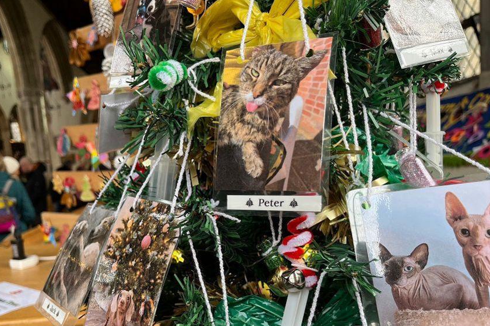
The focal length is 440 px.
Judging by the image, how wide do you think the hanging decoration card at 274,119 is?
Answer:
Looks like 7.8 centimeters.
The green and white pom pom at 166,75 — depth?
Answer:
34.8 centimeters from the camera.
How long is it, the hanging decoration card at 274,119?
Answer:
I make the hanging decoration card at 274,119 about 12.4 centimeters.
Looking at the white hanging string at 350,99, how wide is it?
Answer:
0.3 centimeters wide.
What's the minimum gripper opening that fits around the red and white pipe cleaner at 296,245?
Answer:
Looks like 2.6 centimeters.
